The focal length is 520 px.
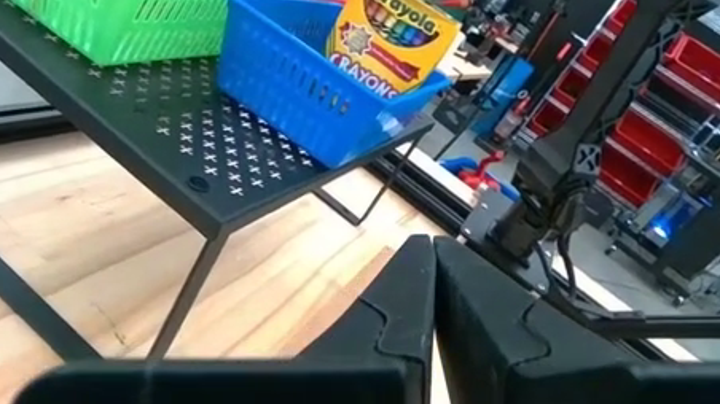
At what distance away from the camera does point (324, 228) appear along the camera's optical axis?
51.0 centimetres

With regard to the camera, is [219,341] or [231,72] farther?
[219,341]

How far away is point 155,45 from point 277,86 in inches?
2.69

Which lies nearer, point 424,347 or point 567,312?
point 424,347

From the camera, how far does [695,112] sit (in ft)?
11.863

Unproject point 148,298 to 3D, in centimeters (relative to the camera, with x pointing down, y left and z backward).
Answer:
(6.2, 13.6, -34.3)

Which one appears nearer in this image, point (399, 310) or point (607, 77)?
point (399, 310)

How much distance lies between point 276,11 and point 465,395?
0.979 feet

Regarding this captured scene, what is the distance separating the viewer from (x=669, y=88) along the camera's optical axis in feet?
12.019

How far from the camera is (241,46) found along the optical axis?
0.922 feet

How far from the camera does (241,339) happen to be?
0.354 metres

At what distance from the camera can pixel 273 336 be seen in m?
0.370

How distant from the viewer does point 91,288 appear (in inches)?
12.89

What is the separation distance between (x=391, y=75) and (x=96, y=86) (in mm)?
181

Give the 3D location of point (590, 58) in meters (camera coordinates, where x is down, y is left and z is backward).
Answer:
(-1.063, -1.700, -3.659)

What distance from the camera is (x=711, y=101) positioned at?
350.0cm

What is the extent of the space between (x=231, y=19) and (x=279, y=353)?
22.0 cm

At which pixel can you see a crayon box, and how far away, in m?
[383, 34], 0.341 m
